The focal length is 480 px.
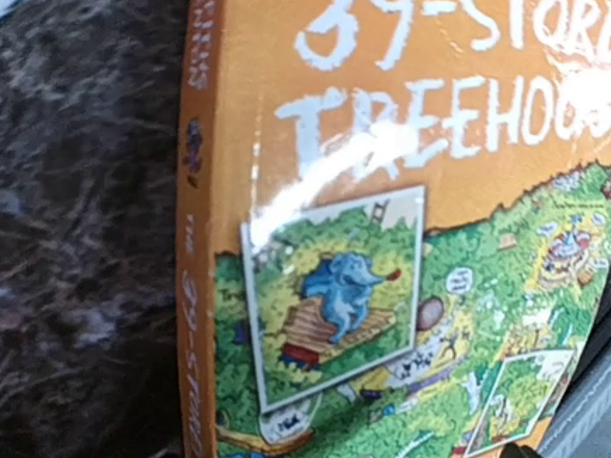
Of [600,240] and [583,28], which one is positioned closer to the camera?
[583,28]

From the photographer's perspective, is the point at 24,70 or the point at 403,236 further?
the point at 403,236

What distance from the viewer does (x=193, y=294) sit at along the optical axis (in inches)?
3.17

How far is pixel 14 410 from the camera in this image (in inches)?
3.27

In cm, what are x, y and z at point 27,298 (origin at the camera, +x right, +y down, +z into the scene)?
(-5.2, 1.3, 8.0)

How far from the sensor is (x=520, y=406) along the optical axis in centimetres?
14.0

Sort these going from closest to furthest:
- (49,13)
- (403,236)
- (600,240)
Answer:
(49,13), (403,236), (600,240)

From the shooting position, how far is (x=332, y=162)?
7.9 centimetres

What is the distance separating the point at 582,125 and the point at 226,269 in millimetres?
95

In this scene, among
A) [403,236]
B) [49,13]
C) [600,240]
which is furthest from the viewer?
[600,240]

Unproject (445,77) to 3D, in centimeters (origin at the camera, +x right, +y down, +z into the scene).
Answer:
(2.6, -2.8, 8.4)

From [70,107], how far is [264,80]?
0.114 ft

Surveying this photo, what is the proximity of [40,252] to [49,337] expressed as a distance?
18mm

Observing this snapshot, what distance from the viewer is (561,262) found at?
0.403 ft

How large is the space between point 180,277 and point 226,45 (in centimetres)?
4.2

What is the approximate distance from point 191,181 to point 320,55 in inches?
1.14

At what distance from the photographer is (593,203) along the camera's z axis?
121mm

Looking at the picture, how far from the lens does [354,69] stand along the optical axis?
0.076 metres

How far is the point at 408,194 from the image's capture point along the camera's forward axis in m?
0.089

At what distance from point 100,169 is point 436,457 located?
0.373ft

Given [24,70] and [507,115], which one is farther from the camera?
[507,115]

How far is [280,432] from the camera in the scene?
0.091m

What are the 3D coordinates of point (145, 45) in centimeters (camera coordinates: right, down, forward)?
(-2.9, -3.2, 7.8)
